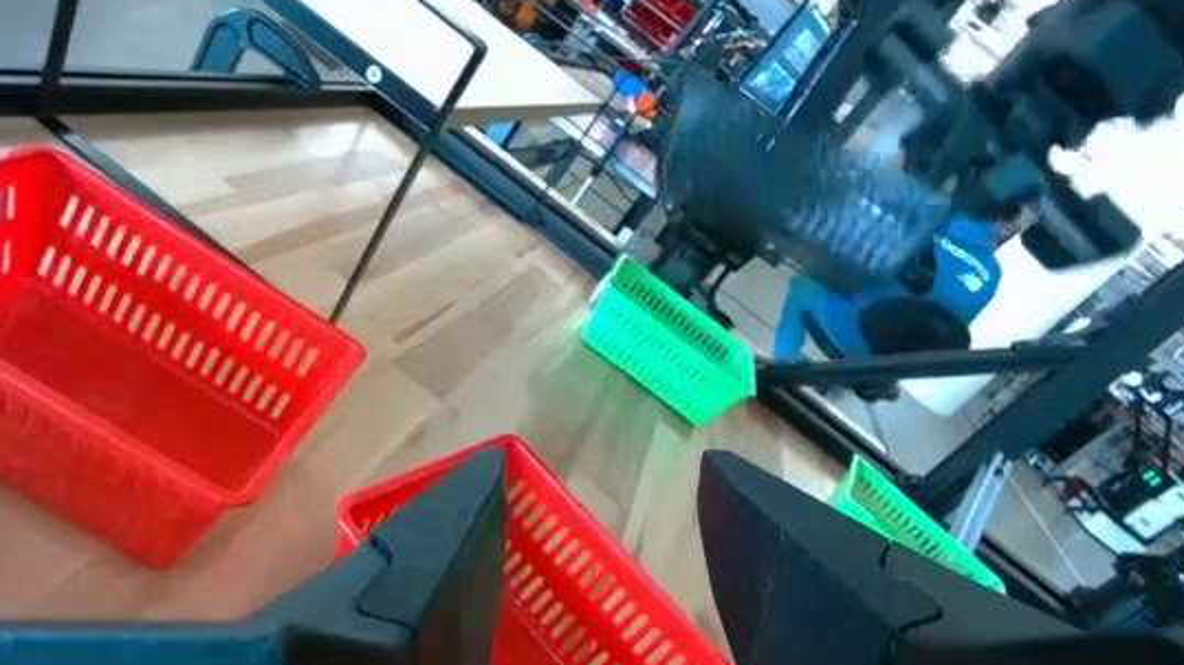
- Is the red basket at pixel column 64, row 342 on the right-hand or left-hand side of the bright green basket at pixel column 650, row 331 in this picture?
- Left.
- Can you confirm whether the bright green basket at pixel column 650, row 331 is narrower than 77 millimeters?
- Nope.
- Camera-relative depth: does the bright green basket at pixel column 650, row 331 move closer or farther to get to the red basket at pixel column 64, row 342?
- Closer.
